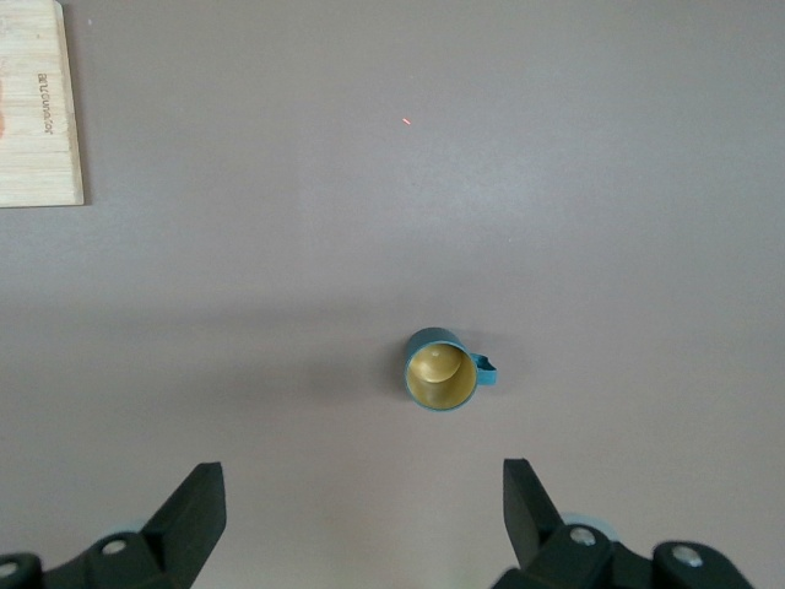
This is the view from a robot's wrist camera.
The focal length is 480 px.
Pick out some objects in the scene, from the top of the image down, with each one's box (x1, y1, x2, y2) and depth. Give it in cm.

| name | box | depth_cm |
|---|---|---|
| wooden cutting board | [0, 0, 83, 207] | 57.0 |
| blue mug | [405, 328, 497, 411] | 61.5 |

